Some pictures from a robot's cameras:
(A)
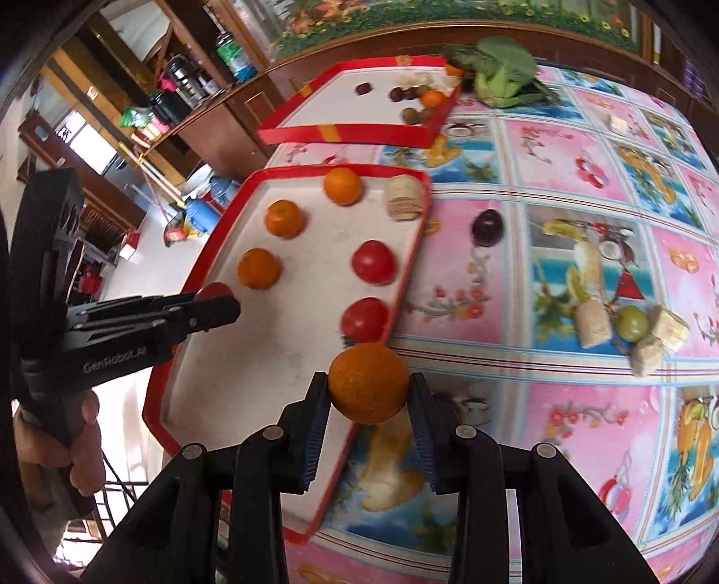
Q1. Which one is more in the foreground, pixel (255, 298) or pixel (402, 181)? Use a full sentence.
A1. Comparing how far pixel (255, 298) and pixel (402, 181) are from the camera, the nearer is pixel (402, 181).

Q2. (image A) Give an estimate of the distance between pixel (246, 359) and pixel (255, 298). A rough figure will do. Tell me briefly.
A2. As the crow flies, pixel (246, 359) to pixel (255, 298) is 2 in.

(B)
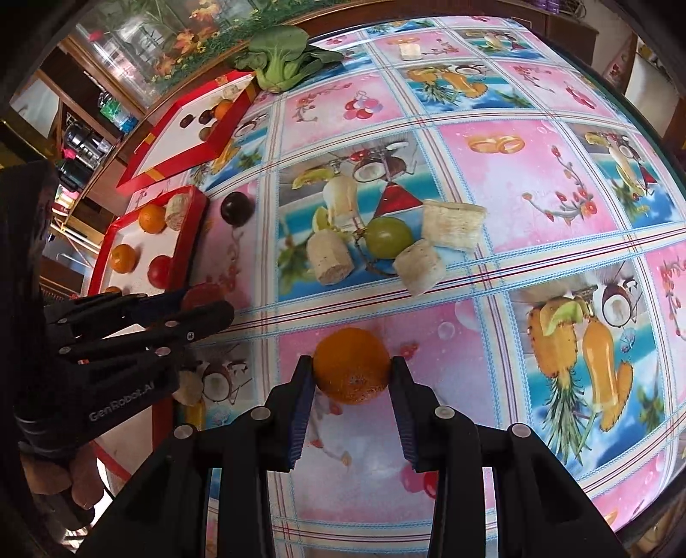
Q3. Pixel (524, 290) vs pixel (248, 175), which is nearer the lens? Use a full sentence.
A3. In the comparison between pixel (524, 290) and pixel (248, 175), the closer to the camera is pixel (524, 290).

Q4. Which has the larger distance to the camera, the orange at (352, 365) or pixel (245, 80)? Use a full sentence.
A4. Of the orange at (352, 365) and pixel (245, 80), the one farther from the camera is pixel (245, 80).

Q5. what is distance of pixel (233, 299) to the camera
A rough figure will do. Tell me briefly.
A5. Pixel (233, 299) lies at roughly 7 in from the camera.

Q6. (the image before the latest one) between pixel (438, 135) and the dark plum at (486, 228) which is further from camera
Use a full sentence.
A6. For pixel (438, 135) versus the dark plum at (486, 228), the deeper object is pixel (438, 135).

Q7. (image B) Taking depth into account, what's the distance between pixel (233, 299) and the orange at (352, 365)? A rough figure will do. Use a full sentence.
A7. Measured in 3D, the distance from pixel (233, 299) to the orange at (352, 365) is 5 in.

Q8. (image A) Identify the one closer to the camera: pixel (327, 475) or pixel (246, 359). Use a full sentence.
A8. Of pixel (327, 475) and pixel (246, 359), the one in front from the camera's view is pixel (327, 475).

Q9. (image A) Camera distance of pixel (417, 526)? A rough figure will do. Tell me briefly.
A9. The camera depth at pixel (417, 526) is 5 in.

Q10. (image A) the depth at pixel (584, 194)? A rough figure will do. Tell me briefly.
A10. The range from the camera to pixel (584, 194) is 7 in.

